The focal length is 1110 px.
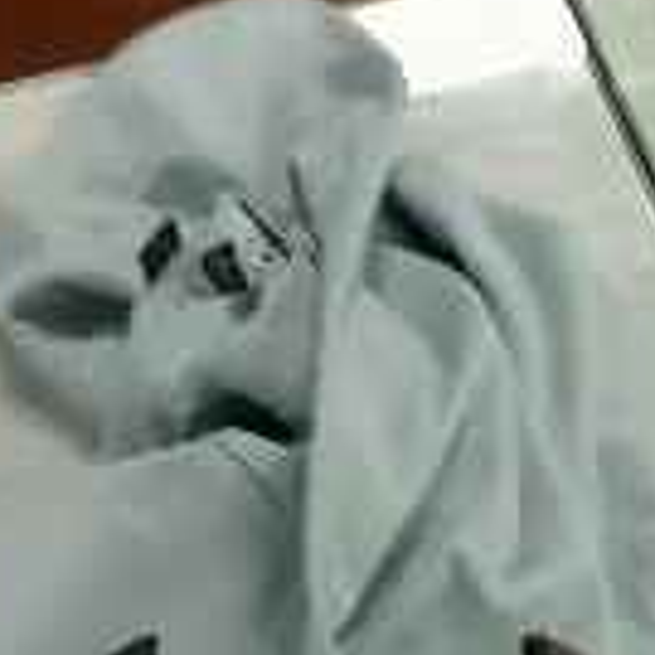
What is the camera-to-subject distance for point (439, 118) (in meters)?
0.430

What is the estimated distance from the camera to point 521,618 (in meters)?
0.338

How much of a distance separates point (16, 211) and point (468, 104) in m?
0.172

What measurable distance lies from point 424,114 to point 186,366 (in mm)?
140

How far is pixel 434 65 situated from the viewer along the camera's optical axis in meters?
0.440

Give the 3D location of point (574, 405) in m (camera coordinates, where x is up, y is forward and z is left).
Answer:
(-0.026, 0.372, -0.083)

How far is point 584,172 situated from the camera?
1.397 ft

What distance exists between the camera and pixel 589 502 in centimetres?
36.2

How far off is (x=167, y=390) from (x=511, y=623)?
133mm

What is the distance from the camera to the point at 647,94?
0.443 metres

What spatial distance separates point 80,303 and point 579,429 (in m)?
0.174

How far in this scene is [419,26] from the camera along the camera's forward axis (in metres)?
0.447

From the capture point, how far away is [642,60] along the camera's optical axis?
44.9 centimetres

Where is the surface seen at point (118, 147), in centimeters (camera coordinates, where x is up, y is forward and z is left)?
(6.3, 40.1, 7.3)

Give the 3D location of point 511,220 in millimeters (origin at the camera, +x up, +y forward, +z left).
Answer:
(38, 401, -65)

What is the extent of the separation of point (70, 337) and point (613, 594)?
20.1 centimetres

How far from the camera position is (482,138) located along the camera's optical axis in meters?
0.428

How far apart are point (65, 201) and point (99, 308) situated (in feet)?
0.132
